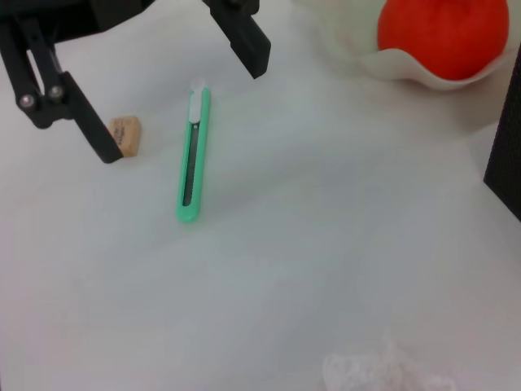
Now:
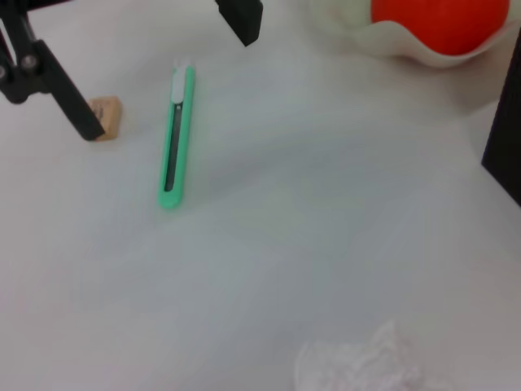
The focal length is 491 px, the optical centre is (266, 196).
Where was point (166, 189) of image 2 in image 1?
[184, 204]
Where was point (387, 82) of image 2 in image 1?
[393, 104]
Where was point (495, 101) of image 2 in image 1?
[495, 123]
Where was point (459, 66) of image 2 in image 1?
[461, 89]
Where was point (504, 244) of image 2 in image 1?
[505, 257]
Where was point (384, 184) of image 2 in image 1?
[391, 200]
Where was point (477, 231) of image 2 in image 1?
[479, 245]
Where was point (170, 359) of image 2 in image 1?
[190, 364]
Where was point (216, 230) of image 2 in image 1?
[232, 243]
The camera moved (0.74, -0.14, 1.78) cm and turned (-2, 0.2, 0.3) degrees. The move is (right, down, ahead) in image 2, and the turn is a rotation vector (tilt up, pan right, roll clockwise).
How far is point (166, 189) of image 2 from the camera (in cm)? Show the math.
Same point in image 1: (184, 204)
Lens distortion: small
With the camera's turn undone = (184, 204) rotated by (2, -0.2, -0.3) degrees = (182, 187)
Disparity in x = 182 − 166 = 16 px
Pixels from centre = 182 − 266 = -84 px
Depth = (focal length × move right − pixels from centre × move ahead) ÷ disparity = (491 × 0.74 − (-84) × 1.78) ÷ 16 = (363.34 − (-149.52)) ÷ 16 = 512.86 ÷ 16 = 32.1 cm
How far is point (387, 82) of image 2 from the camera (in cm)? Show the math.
Same point in image 1: (393, 104)
Lens distortion: small
With the camera's turn undone = (393, 104) rotated by (2, -0.2, -0.3) degrees = (392, 86)
Disparity in x = 392 − 387 = 5 px, too small to triangulate
Estimated depth ≈ 33.3 cm
